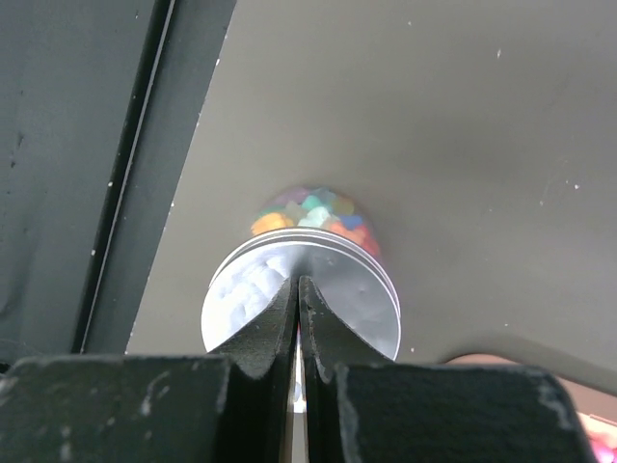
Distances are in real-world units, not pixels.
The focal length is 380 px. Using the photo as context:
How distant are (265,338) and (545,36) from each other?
21.9 centimetres

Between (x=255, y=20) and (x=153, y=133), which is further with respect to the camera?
(x=153, y=133)

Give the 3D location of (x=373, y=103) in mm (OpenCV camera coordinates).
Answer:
(38, -76, 218)

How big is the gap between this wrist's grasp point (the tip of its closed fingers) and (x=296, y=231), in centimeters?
2.5

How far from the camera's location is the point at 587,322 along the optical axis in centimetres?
25.4

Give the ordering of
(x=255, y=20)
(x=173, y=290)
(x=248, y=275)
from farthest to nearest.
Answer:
(x=173, y=290), (x=255, y=20), (x=248, y=275)

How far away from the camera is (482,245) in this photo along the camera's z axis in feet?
0.791

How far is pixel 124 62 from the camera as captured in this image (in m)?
0.217

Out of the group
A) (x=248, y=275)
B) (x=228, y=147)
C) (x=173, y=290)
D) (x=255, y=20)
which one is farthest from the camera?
(x=173, y=290)

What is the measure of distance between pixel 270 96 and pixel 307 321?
159 millimetres

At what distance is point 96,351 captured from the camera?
0.311 metres

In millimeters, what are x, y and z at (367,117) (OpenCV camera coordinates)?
(35, -69, 220)

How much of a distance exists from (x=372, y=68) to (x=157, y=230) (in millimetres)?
178

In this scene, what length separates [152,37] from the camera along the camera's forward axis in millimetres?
215

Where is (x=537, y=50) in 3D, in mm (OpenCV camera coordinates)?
(124, -100, 203)

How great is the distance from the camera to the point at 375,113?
0.719 feet

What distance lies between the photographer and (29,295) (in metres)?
0.275

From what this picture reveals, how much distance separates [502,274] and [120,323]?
0.286 metres

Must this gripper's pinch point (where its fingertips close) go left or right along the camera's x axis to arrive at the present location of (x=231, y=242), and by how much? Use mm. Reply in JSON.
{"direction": "left", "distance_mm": 47}

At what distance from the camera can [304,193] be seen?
0.759 feet

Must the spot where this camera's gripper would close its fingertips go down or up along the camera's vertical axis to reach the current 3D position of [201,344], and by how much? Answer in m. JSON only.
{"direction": "down", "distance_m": 0.062}

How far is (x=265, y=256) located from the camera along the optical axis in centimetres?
15.5

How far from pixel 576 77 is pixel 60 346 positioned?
0.391m

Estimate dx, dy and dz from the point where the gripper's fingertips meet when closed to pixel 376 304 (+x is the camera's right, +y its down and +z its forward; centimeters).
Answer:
(3.2, 0.9, 0.7)

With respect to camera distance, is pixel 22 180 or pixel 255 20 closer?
pixel 255 20

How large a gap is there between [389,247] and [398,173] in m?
0.049

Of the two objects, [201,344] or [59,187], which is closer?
[59,187]
